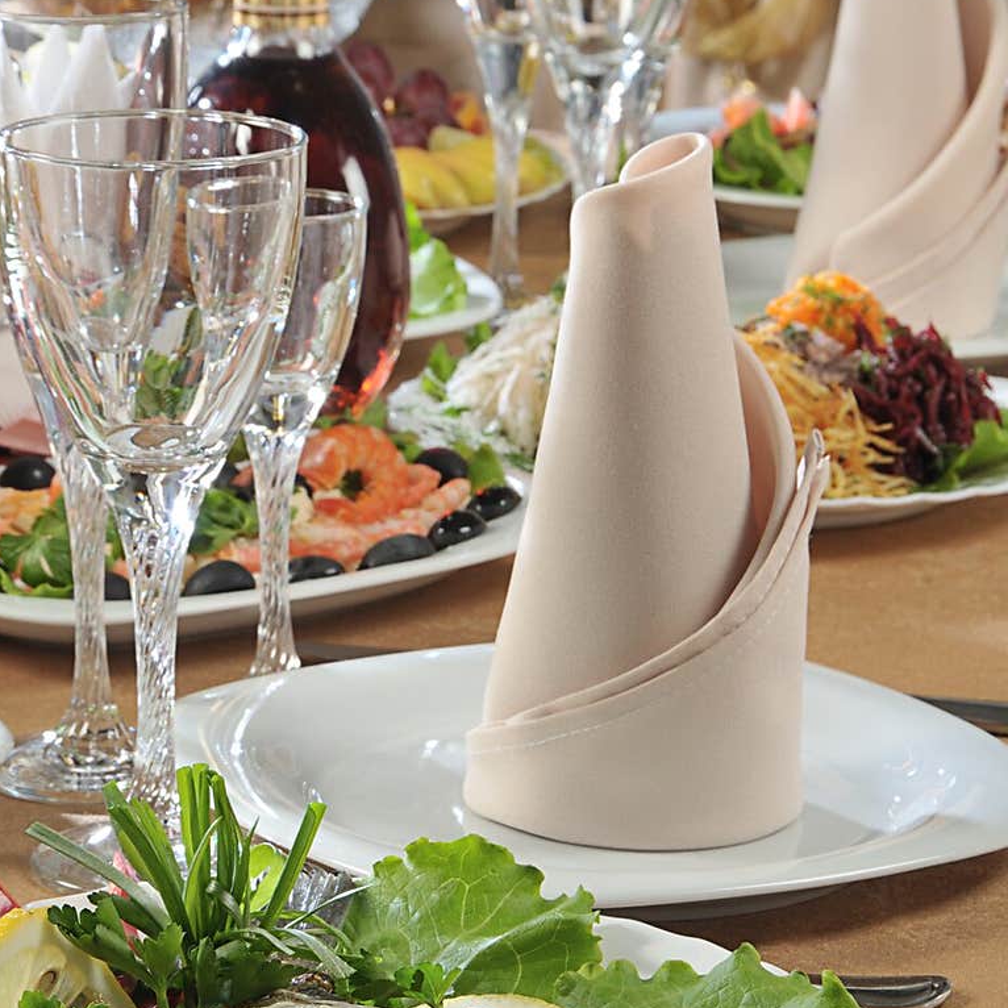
how long the cone-shaped napkin located at column 653, row 549 is? -> 20.1 cm.
